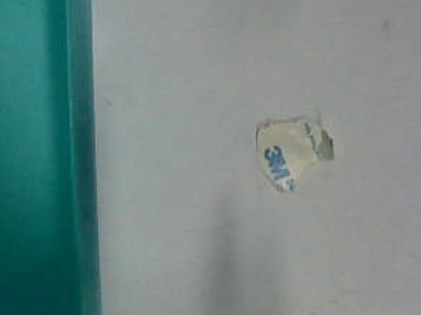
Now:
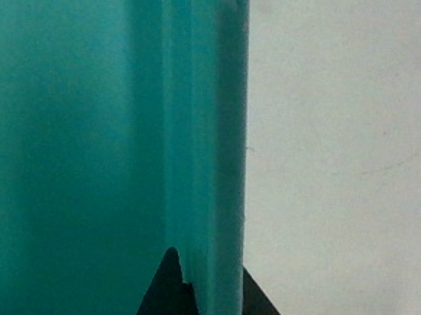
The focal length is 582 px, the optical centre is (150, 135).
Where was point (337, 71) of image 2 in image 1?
[188, 150]
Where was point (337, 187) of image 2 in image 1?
[192, 241]
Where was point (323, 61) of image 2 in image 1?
[177, 142]
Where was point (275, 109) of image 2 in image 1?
[141, 179]
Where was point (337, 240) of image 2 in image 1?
[195, 284]
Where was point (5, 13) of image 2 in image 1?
out of view
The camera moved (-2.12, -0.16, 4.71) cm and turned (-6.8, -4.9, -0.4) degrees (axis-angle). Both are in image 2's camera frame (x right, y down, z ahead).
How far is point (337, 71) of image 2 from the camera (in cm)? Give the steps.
Match in image 1: (188, 150)
Lens distortion: small
Without the rotation = (188, 150) rotated by (6.8, 4.9, 0.4) degrees = (239, 81)
Parallax in x = 239 - 337 = -98 px
Pixels from centre = 239 - 150 = 89 px
Depth = (focal length * move right - pixels from centre * move ahead) / parallax = (582 * (-2.12) - 89 * 4.71) / (-98) = (-1233.84 - 419.19) / (-98) = -1653.03 / (-98) = 16.9 cm
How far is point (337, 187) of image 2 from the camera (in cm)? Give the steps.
Match in image 1: (192, 241)
Lens distortion: small
Without the rotation = (192, 241) rotated by (6.8, 4.9, 0.4) degrees = (241, 172)
Parallax in x = 241 - 337 = -96 px
Pixels from centre = 241 - 150 = 91 px
Depth = (focal length * move right - pixels from centre * move ahead) / parallax = (582 * (-2.12) - 91 * 4.71) / (-96) = (-1233.84 - 428.61) / (-96) = -1662.45 / (-96) = 17.3 cm
